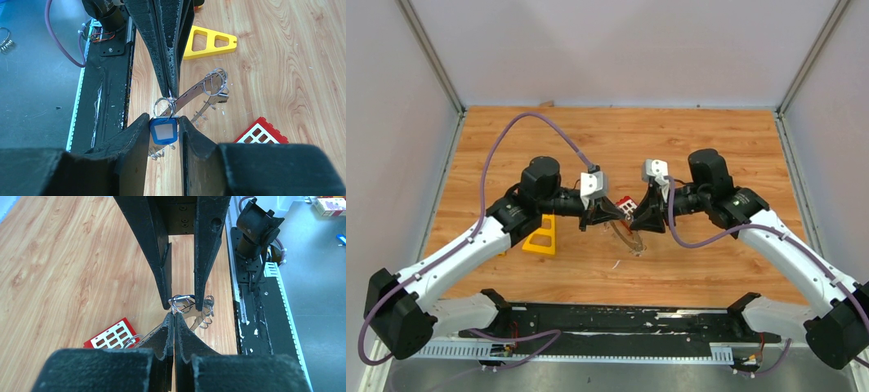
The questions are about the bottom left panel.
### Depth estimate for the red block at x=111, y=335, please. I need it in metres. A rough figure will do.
It's about 0.35 metres away.

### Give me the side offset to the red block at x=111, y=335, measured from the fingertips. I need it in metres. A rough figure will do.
For the red block at x=111, y=335: 0.13 metres to the left.

